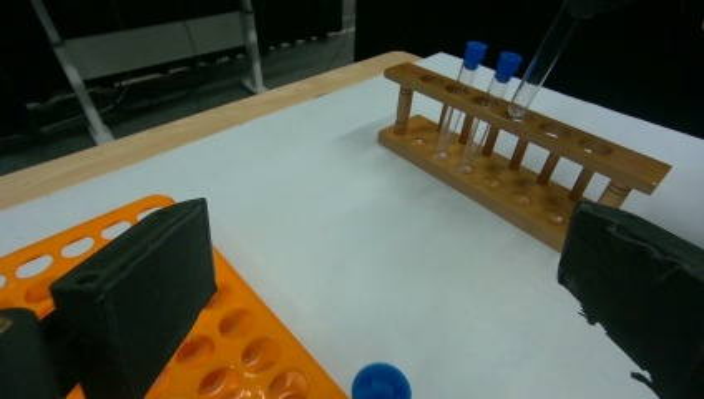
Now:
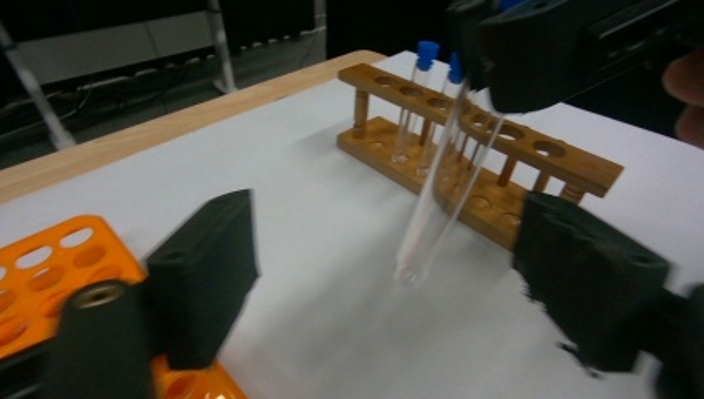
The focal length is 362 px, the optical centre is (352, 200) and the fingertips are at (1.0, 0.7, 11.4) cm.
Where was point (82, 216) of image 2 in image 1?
[154, 196]
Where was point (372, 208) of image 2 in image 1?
[414, 202]
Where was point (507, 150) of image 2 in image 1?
[551, 147]
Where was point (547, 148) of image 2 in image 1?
[591, 146]
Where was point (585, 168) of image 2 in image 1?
[631, 166]
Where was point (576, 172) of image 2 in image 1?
[623, 169]
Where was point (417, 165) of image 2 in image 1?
[458, 162]
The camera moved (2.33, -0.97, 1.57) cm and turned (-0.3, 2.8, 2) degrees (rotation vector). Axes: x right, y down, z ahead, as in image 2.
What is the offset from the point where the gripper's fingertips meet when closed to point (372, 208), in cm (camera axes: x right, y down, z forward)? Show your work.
In image 1: (414, 202)
Lens distortion: small
Without the rotation = (414, 202) rotated by (0.3, -2.8, -2) degrees = (396, 198)
Disparity in x = 396 - 372 = 24 px
Pixels from centre = 396 - 352 = 44 px
Depth = (focal length × move right - pixels from centre × move ahead) / disparity = (362 × 2.33 - 44 × 1.57) / 24 = (843.46 - 69.08) / 24 = 774.38 / 24 = 32.3 cm
Right of the camera = (x - centre x) × depth / focal length = (372 - 352) × 32.3 / 362 = 1.8 cm
Down from the camera = (y - centre y) × depth / focal length = (208 - 200) × 32.3 / 362 = 0.7 cm
Offset = (right, down, depth) - fingertips = (1.8, 0.7, 32.3) - (1.0, 0.7, 11.4) = (0.8, 0.0, 20.9) cm
Is that point where the fingertips would close? no
